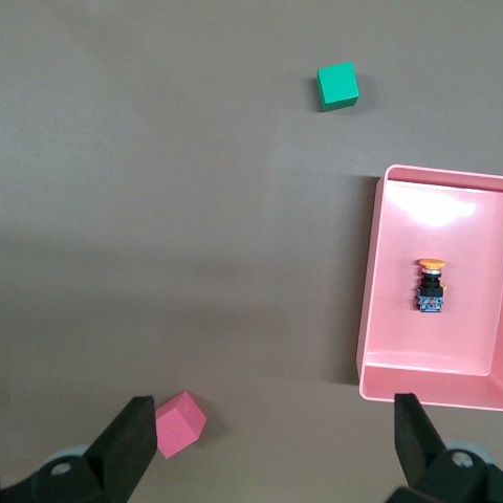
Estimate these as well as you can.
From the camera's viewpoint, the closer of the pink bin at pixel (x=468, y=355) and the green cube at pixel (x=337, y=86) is the green cube.
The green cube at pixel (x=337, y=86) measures 2 in across.
